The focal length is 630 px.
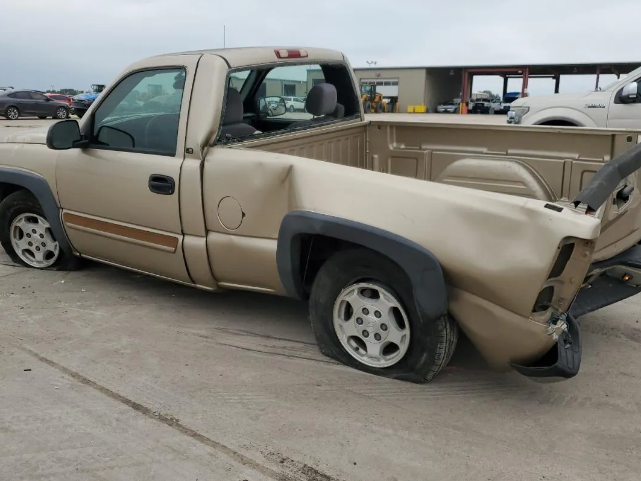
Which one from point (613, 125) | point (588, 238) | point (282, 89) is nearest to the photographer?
point (588, 238)

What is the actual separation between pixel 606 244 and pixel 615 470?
1190 mm

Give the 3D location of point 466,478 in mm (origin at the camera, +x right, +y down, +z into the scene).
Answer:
(607, 992, 2612)

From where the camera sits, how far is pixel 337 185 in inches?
128

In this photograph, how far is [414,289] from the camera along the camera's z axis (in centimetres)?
299

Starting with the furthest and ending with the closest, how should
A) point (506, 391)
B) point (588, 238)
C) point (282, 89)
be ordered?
point (282, 89)
point (506, 391)
point (588, 238)

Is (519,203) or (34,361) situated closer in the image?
(519,203)

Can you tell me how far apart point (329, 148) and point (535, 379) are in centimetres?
235

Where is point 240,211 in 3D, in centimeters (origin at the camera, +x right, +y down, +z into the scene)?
(-46, -17, 362)

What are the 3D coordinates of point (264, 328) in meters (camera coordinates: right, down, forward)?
(-0.37, 0.58, 4.12)

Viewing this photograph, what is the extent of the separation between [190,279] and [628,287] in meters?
2.62

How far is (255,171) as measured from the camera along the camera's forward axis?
138 inches

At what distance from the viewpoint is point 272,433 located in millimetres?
2920

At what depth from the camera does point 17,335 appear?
156 inches

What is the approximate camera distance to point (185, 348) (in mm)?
3801

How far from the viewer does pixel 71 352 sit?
373 cm

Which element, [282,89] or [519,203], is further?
[282,89]

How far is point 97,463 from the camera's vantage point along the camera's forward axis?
2.70 meters

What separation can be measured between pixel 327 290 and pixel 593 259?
135cm

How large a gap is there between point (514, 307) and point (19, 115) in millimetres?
27731

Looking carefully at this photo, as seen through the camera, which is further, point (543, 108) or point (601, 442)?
point (543, 108)

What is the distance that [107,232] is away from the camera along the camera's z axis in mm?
4379

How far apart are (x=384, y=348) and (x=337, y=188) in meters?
0.91
